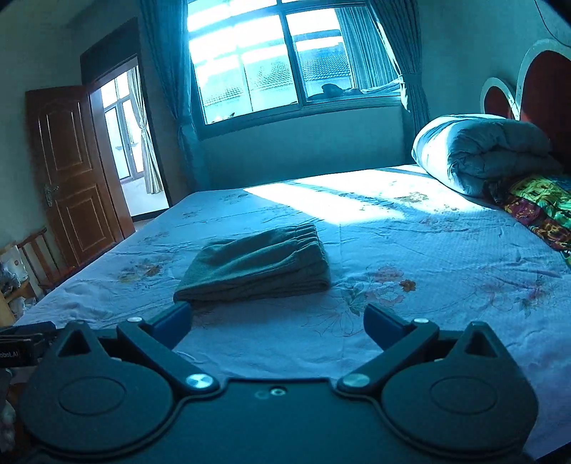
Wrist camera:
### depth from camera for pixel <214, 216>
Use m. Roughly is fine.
~1.1 m.

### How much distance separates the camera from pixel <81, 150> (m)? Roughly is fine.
~1.9 m.

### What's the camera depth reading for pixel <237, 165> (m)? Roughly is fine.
~1.9 m.

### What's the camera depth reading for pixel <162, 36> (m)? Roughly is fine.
~1.4 m.

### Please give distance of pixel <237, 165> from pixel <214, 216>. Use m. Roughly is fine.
~1.0 m.

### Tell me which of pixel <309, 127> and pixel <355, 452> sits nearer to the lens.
Pixel <355, 452>.

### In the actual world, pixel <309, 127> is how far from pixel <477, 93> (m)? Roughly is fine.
~1.2 m.

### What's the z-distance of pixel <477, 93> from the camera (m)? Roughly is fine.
~1.1 m.

